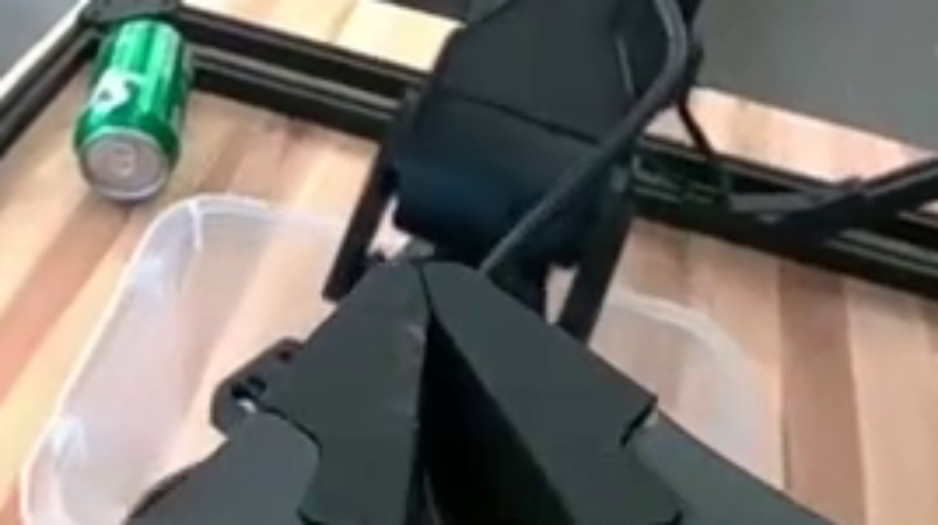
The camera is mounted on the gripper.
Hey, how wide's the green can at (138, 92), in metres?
0.060 metres.
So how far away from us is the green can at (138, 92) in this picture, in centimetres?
71.4 centimetres.
